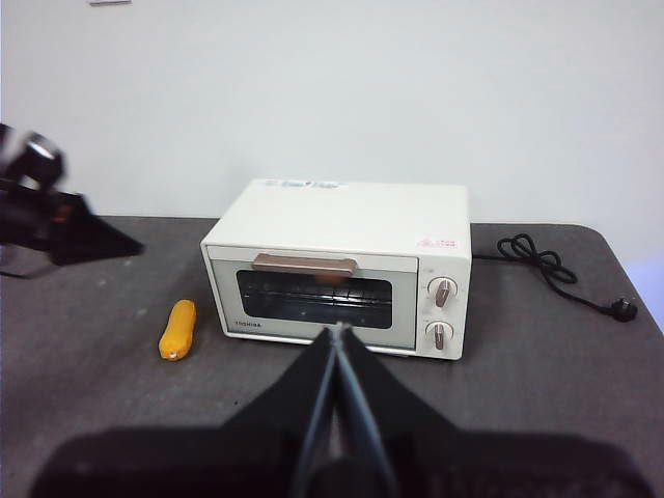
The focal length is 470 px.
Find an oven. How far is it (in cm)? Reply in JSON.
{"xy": [342, 260], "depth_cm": 59.8}
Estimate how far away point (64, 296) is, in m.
0.862
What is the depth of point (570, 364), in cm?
68.0
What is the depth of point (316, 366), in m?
0.103
